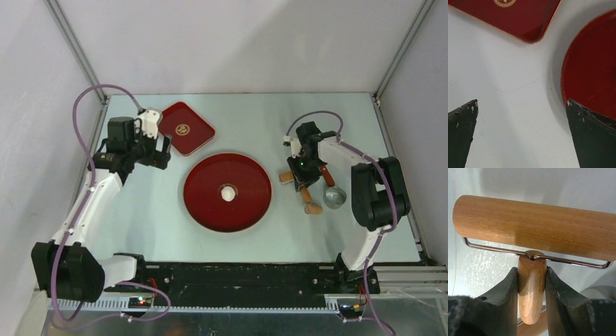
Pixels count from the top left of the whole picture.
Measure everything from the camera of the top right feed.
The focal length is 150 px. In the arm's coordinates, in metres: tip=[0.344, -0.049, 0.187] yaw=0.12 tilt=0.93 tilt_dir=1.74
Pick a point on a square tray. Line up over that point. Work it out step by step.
Square tray: at (513, 14)
Spot straight below the gripper: (528, 97)
Offset right in the image ≈ -0.030 m
Offset up in the image ≈ 0.183 m
Image right, in the arm's axes = (cos(yaw), sin(yaw)) = (cos(0.12), sin(0.12)) = (0.993, 0.120)
Image up, in the arm's axes = (-sin(yaw), cos(yaw)) = (-0.120, 0.993)
Move = offset right × image right + offset up × image up = -0.030 × (0.993, 0.120) + 0.183 × (-0.120, 0.993) = (-0.052, 0.178) m
Target = tip + move = (0.344, -0.049) + (-0.052, 0.178) = (0.292, 0.129) m
Length of the move = √((-0.052)² + 0.178²) = 0.185 m
Lined up before the move (within 0.02 m)? 0.185 ≥ 0.02, so no
